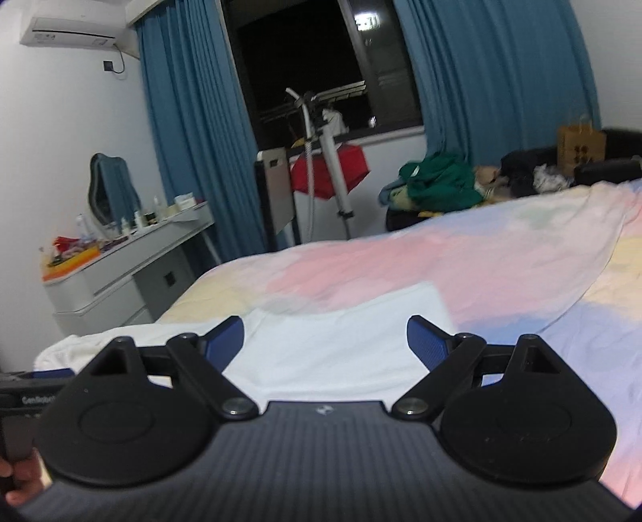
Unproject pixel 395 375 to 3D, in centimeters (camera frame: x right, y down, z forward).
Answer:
(7.1, 12.6, 27.7)

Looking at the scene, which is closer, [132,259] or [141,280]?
[132,259]

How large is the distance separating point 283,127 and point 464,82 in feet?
4.698

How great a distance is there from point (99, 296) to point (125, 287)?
16.8 cm

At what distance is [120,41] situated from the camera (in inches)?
57.38

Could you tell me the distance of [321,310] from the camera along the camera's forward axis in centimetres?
50.0

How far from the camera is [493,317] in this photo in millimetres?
359

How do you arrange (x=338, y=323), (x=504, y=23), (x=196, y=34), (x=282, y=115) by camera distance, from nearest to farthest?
(x=338, y=323) < (x=504, y=23) < (x=196, y=34) < (x=282, y=115)

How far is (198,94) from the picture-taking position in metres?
1.755

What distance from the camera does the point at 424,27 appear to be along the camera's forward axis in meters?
1.293

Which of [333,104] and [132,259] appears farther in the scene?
[333,104]

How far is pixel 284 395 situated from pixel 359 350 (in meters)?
0.102

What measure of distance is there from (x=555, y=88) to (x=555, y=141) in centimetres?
35.3

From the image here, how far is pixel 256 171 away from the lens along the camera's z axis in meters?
1.107

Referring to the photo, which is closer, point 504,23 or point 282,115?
point 504,23

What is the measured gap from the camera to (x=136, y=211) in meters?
1.653

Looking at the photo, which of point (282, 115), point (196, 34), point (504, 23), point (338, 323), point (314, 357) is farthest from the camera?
point (282, 115)

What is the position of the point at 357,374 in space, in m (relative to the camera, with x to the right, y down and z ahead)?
(0.033, 0.129, 0.292)

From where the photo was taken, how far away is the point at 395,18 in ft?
4.788

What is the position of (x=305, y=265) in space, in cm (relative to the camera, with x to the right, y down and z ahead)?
(-4.4, 3.2, 65.6)

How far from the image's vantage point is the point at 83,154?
4.202ft

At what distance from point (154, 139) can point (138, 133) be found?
0.162 m

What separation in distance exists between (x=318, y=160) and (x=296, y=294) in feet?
3.224
